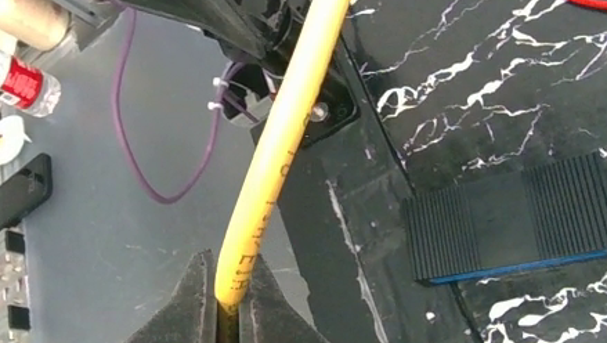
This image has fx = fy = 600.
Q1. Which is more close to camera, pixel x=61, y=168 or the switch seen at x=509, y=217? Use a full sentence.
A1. Between pixel x=61, y=168 and the switch seen at x=509, y=217, the one that comes first in depth is the switch seen at x=509, y=217.

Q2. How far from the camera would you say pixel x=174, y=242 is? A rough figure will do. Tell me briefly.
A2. Pixel x=174, y=242 has a depth from the camera of 63 centimeters.

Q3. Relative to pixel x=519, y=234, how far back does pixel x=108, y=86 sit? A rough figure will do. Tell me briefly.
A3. The range offset of pixel x=108, y=86 beyond pixel x=519, y=234 is 35 centimeters.

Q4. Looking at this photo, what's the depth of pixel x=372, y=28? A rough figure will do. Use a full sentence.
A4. As far as I can tell, pixel x=372, y=28 is 58 centimeters from the camera.

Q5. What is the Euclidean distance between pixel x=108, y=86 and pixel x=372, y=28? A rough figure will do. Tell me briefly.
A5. The 3D distance between pixel x=108, y=86 and pixel x=372, y=28 comes to 38 centimeters.

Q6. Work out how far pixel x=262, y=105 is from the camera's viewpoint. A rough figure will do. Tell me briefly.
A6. Pixel x=262, y=105 lies at roughly 62 centimeters from the camera.

